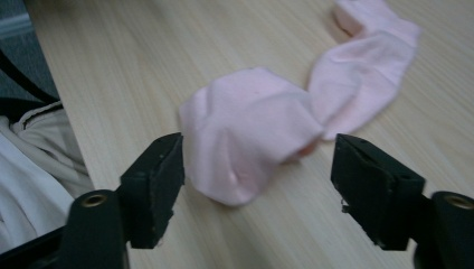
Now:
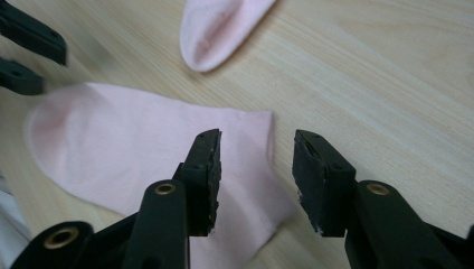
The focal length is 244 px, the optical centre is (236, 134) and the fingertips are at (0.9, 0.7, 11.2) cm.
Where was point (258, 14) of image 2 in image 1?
[376, 107]
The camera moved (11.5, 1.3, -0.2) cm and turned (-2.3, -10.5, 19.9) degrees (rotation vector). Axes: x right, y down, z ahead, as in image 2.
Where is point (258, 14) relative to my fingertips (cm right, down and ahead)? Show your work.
In image 1: (376, 107)
Lens distortion: small
With the camera's turn undone = (376, 107) rotated by (2.3, 10.5, -19.9) degrees = (421, 32)
Disparity in x = 421 - 258 = 163 px
Pixels from centre = 421 - 236 = 185 px
Depth = (focal length * move right - pixels from centre * move ahead) / disparity = (244 * 11.5 - 185 * (-0.2)) / 163 = (2806 - (-37)) / 163 = 2843 / 163 = 17.4 cm
Right of the camera = (x - centre x) * depth / focal length = (258 - 236) * 17.4 / 244 = 1.6 cm
Down from the camera = (y - centre y) * depth / focal length = (14 - 134) * 17.4 / 244 = -8.6 cm
Offset = (right, down, depth) - fingertips = (1.6, -8.6, 17.4) - (0.9, 0.7, 11.2) = (0.7, -9.3, 6.2) cm
Between the fingers? no
